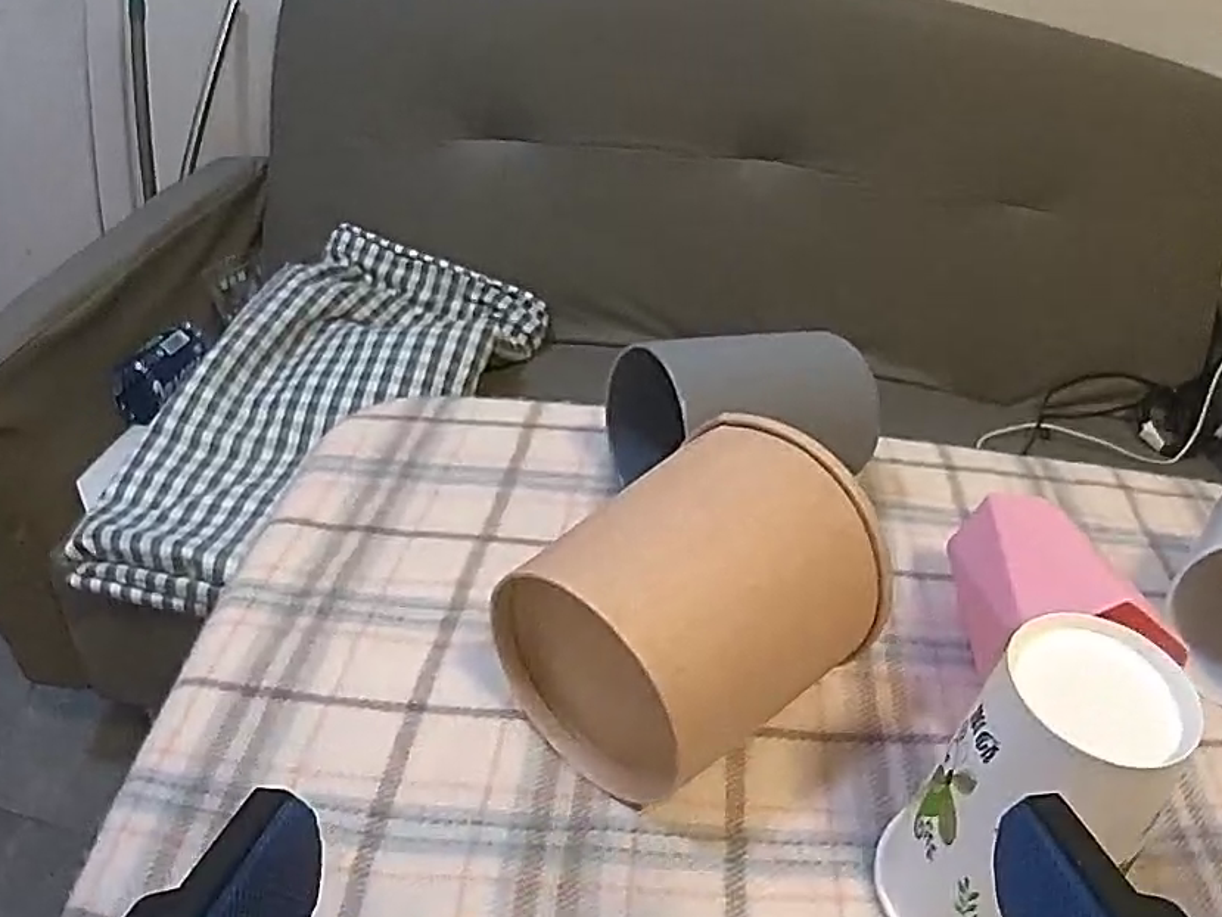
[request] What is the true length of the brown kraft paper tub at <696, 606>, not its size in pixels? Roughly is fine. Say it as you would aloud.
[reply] twelve centimetres
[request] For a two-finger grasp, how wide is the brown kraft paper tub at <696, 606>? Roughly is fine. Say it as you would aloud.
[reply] seven centimetres
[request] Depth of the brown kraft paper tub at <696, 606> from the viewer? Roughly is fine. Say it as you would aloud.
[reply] twenty-two centimetres
